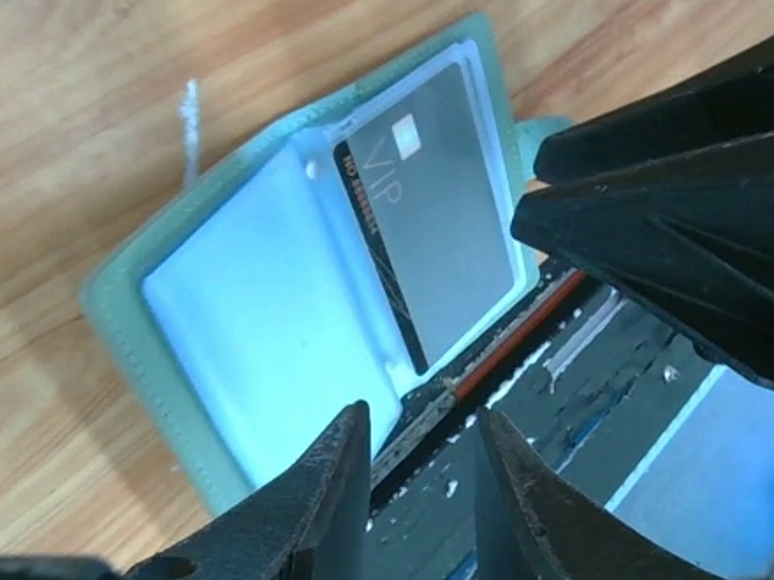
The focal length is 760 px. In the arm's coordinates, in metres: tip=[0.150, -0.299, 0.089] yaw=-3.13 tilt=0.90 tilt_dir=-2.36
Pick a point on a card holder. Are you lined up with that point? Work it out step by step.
Card holder: pixel (292, 296)
Spot straight below the gripper: (259, 346)
Offset right in the picture ~ 0.016 m
Offset up in the picture ~ 0.009 m
Picture right, in the arm's axes = (cos(yaw), sin(yaw)) = (cos(-3.13), sin(-3.13)) = (-1.000, -0.012)
Picture up, in the arm's axes = (-sin(yaw), cos(yaw)) = (0.012, -1.000)
Move = offset right * picture right + offset up * picture up = 0.016 * (-1.000, -0.012) + 0.009 * (0.012, -1.000) = (-0.016, -0.009) m
Target = tip + move = (0.150, -0.299) + (-0.016, -0.009) = (0.134, -0.308) m
Length of the move = sqrt((-0.016)**2 + (-0.009)**2) = 0.018 m
Lined up (within 0.02 m)? 0.018 < 0.02, so yes
